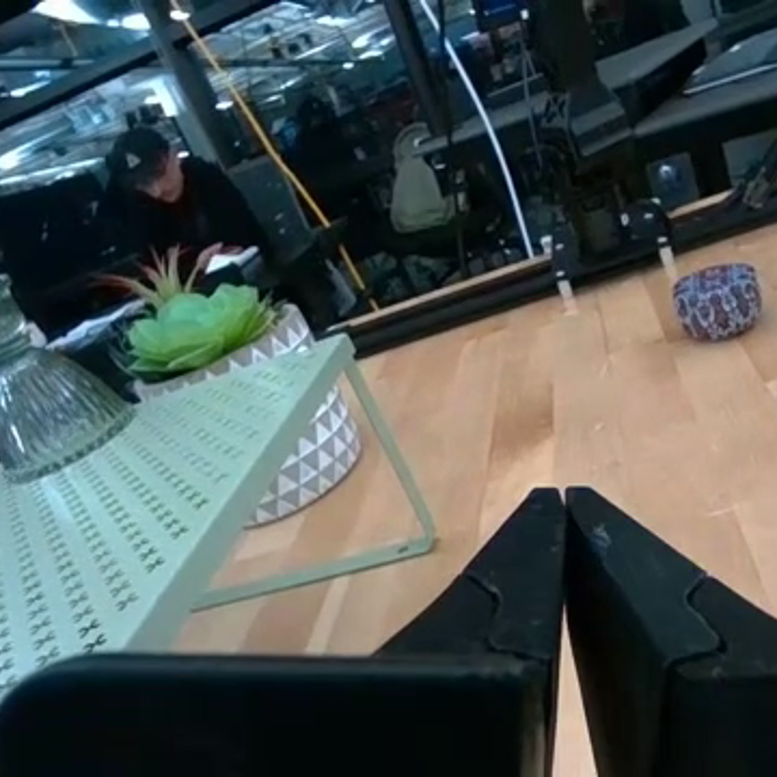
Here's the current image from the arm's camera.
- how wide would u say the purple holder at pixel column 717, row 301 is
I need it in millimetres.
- Around 60mm.
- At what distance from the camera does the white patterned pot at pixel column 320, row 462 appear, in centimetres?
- Around 53.0cm.
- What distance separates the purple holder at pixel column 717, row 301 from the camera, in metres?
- Around 0.508m.
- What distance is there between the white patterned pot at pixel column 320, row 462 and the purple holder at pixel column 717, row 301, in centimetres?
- Around 31.8cm.
